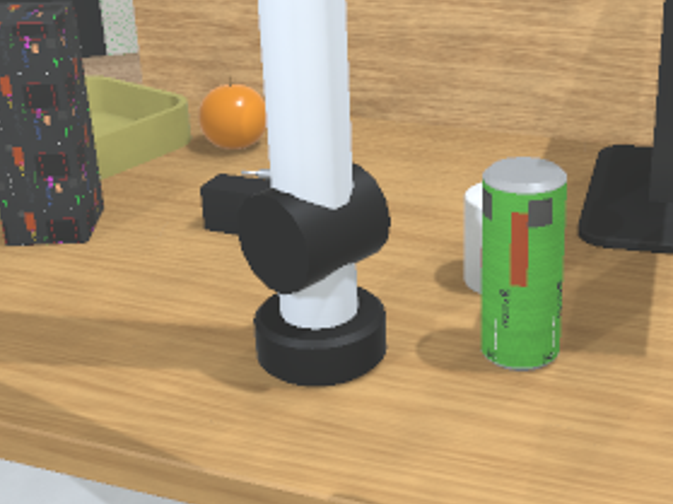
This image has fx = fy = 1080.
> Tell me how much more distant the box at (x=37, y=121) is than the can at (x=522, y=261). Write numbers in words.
Twenty centimetres.
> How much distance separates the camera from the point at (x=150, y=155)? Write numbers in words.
One hundred nine centimetres.
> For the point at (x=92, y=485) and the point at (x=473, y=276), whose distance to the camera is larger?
The point at (x=92, y=485).
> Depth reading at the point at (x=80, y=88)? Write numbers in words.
Ninety-one centimetres.
